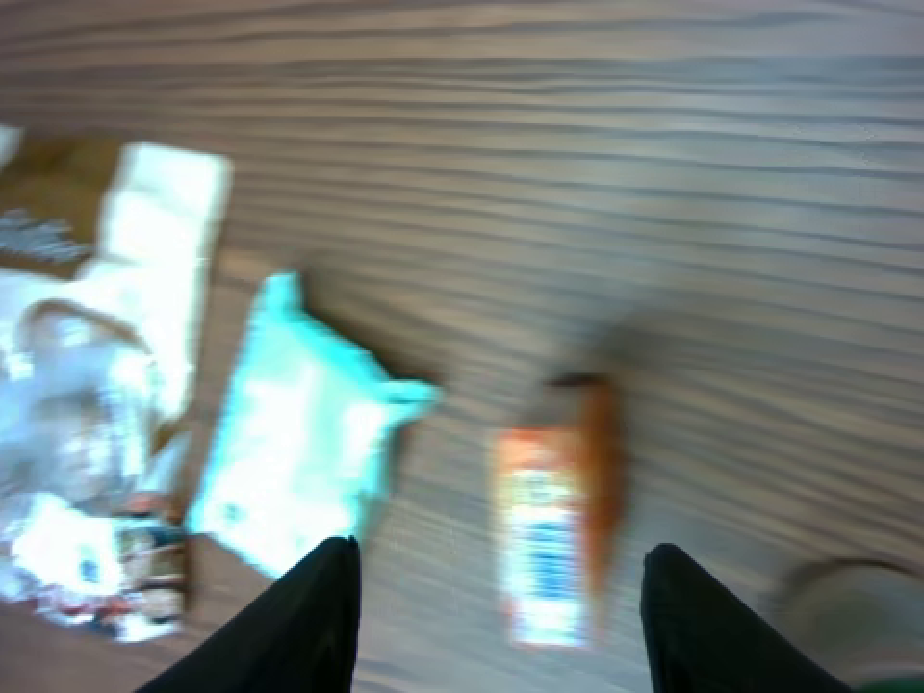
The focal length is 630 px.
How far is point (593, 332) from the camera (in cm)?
22.6
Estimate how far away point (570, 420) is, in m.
0.190
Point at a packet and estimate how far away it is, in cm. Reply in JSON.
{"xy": [64, 220], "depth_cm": 26.7}
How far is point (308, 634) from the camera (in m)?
0.073
